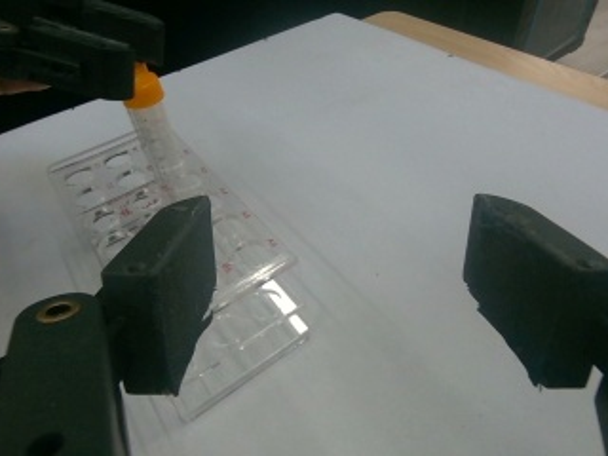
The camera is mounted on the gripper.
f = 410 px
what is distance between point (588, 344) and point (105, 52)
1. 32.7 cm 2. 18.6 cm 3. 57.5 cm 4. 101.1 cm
2.
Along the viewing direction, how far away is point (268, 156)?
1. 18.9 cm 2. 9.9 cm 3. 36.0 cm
3.
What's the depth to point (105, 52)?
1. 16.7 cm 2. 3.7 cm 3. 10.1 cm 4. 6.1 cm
1.
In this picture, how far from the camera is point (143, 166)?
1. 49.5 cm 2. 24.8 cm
2.
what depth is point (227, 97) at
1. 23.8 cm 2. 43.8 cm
2.
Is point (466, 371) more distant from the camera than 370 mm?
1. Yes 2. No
2.
